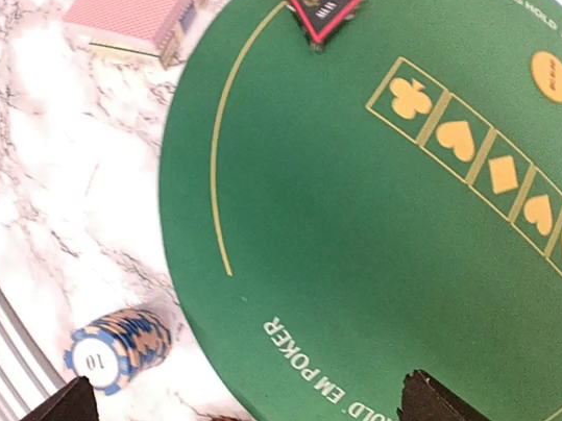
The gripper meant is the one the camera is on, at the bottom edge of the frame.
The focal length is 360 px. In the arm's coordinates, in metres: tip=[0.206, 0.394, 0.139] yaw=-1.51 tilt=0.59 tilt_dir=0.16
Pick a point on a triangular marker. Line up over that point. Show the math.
Triangular marker: at (321, 8)
Where the gripper would land: (263, 329)
Gap right in the picture ≈ 0.049 m
Gap up in the picture ≈ 0.223 m
Picture right, in the arm's axes = (cos(yaw), sin(yaw)) = (cos(-1.51), sin(-1.51)) = (0.061, -0.998)
Picture up, in the arm's axes = (-sin(yaw), cos(yaw)) = (0.998, 0.061)
Move = gap right * picture right + gap up * picture up = 0.049 * (0.061, -0.998) + 0.223 * (0.998, 0.061) = (0.226, -0.035) m
New position = tip + move = (0.206, 0.394) + (0.226, -0.035) = (0.432, 0.359) m
Distance to move = sqrt(0.226^2 + (-0.035)^2) = 0.229 m
Lined up before moving (within 0.02 m)? 0.229 >= 0.02, so no
